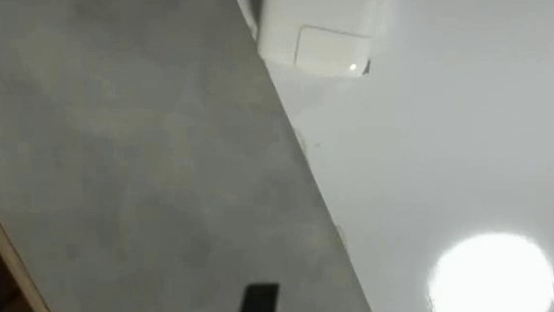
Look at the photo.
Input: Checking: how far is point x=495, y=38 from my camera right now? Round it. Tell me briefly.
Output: It's roughly 30 cm from the lens.
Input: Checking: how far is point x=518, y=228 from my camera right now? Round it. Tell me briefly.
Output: It's roughly 33 cm from the lens.
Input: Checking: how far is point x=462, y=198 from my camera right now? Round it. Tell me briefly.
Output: It's roughly 33 cm from the lens.
